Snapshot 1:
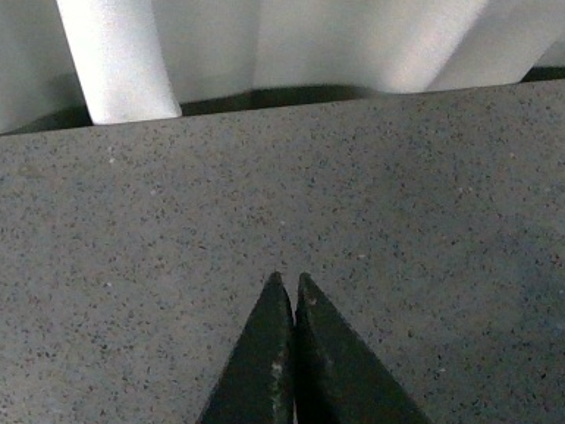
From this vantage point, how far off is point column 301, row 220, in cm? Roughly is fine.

34

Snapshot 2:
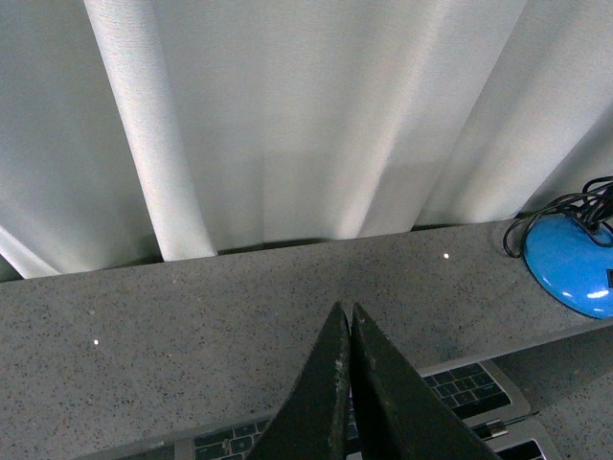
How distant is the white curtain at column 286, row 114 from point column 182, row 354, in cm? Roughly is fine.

23

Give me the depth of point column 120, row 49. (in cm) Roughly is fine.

20

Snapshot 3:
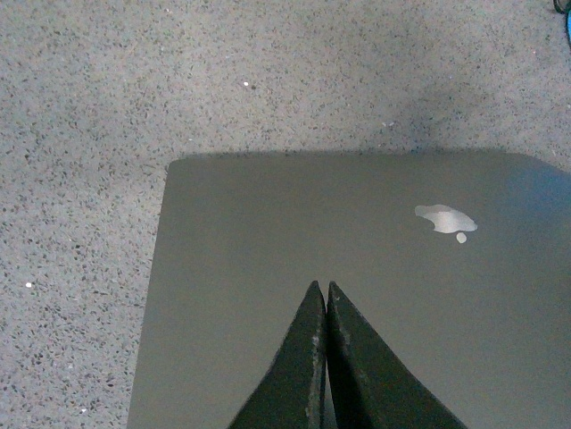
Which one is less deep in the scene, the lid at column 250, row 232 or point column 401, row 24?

lid at column 250, row 232

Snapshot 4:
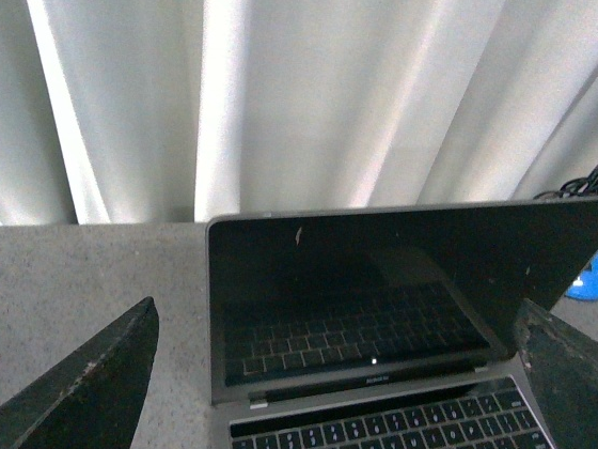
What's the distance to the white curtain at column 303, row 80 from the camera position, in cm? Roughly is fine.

43

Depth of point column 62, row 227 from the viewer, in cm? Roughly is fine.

48

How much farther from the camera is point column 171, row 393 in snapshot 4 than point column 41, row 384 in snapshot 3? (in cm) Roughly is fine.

15

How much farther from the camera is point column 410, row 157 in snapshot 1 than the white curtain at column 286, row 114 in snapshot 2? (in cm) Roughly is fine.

6

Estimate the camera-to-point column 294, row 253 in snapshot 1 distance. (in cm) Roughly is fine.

34

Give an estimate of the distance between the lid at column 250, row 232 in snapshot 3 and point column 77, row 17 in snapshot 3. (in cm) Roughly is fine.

20

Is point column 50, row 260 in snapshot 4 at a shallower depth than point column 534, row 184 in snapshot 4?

yes

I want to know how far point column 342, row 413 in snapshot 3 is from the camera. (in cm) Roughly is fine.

8

